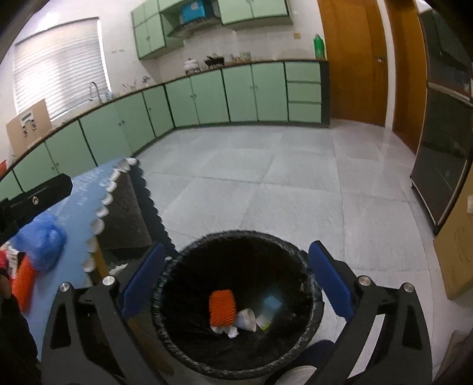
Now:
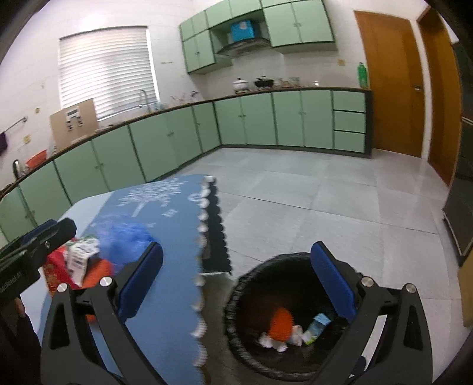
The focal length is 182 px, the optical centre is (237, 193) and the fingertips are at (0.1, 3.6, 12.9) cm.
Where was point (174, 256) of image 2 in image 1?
[74, 243]
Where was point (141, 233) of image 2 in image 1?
[43, 223]
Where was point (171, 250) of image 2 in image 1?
[73, 238]
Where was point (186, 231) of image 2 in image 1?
[88, 217]
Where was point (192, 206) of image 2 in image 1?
[100, 191]
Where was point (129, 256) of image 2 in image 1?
[33, 245]
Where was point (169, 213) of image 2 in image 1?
[82, 202]
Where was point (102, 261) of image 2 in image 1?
[25, 254]
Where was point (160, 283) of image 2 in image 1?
[59, 272]
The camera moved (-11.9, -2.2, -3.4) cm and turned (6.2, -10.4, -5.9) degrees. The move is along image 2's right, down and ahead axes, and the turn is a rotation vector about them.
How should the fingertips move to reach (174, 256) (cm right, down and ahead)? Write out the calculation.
In image 1: (74, 243)
Lens distortion: too large to triangulate
Depth by eye ≈ 24.3 cm
Right of the camera ≈ -9.2 cm
Down from the camera ≈ 9.1 cm
From the fingertips = (right, down, depth) − fingertips = (-9.2, 9.1, 24.3) − (0.1, 3.6, 12.9) = (-9.3, 5.5, 11.4) cm
Would closing now pinch that exact spot? no
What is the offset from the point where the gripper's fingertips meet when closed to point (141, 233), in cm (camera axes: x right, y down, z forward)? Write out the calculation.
In image 1: (43, 223)
Lens distortion: too large to triangulate
Depth by eye ≈ 21.7 cm
Right of the camera ≈ -13.0 cm
Down from the camera ≈ 5.4 cm
From the fingertips = (right, down, depth) − fingertips = (-13.0, 5.4, 21.7) − (0.1, 3.6, 12.9) = (-13.1, 1.8, 8.8) cm
Would closing now pinch that exact spot? no
